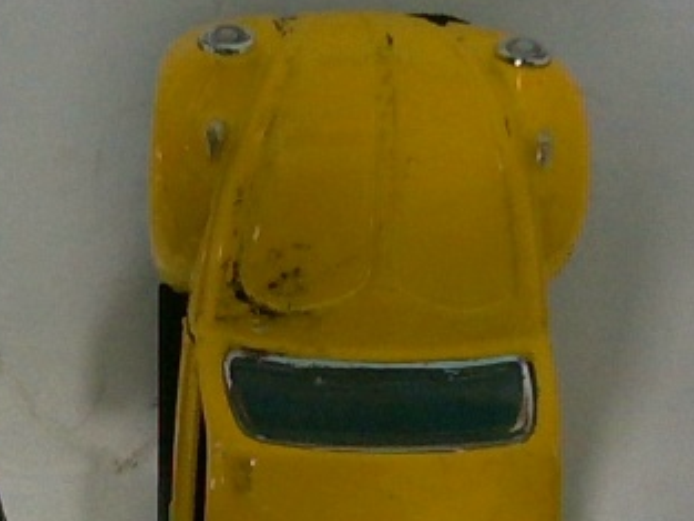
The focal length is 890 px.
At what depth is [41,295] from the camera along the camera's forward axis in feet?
0.34

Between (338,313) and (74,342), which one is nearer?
(338,313)

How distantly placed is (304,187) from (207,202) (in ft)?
0.03

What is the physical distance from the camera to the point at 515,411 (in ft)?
0.28

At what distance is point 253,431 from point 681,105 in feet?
0.24

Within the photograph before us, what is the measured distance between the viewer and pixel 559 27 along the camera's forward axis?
11.5 centimetres

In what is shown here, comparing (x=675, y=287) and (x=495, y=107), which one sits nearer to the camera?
(x=495, y=107)

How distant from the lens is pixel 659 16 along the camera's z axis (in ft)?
0.38

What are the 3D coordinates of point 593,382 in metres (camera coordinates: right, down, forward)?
(0.033, 0.016, 0.122)

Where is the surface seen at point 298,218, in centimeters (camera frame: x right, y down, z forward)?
(-0.5, -0.4, 8.2)

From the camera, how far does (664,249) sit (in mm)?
121

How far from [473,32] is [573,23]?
25 mm

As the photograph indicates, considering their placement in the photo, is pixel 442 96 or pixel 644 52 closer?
pixel 442 96

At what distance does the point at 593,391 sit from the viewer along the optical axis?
122 millimetres

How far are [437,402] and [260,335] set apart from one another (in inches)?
0.69

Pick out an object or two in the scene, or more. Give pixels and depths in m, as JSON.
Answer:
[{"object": "dark windscreen", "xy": [375, 402], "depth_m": 0.081}, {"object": "dark scuff", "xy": [264, 282], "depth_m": 0.082}]

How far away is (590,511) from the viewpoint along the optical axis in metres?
0.12

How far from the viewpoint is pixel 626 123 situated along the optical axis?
0.387ft
